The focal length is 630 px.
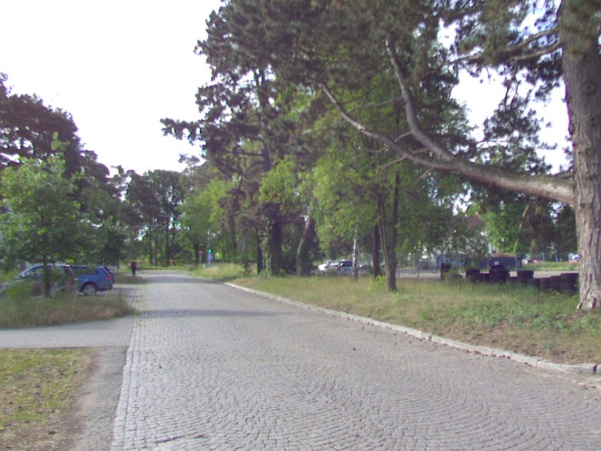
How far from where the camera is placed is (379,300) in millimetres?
17793

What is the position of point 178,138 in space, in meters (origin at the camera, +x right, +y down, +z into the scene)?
(-7.46, -5.21, 39.44)

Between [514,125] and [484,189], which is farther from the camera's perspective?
[484,189]

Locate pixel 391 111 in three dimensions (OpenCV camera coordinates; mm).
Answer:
(2852, -3444, 19546)

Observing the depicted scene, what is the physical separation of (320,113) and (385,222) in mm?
5309

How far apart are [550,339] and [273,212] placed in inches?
1263

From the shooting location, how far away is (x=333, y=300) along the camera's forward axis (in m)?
20.3

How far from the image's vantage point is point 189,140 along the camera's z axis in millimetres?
37692

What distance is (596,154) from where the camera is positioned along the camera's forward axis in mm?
11746

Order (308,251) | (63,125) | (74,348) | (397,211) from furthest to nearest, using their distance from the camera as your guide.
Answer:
(63,125)
(308,251)
(397,211)
(74,348)

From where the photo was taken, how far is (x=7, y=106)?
54506mm

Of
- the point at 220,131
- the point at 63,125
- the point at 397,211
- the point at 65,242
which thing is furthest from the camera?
the point at 63,125

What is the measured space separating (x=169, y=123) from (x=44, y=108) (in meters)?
26.3

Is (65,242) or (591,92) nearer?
(591,92)

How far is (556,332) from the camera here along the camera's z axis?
979cm

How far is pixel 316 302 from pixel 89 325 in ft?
26.9

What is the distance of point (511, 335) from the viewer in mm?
10175

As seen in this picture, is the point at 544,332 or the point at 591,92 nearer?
the point at 544,332

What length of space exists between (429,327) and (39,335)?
26.2 feet

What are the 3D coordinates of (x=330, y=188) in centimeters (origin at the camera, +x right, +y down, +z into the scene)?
(108, -122, 2168)

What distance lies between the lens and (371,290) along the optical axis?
910 inches

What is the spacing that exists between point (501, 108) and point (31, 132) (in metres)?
48.8

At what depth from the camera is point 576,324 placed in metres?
10.0
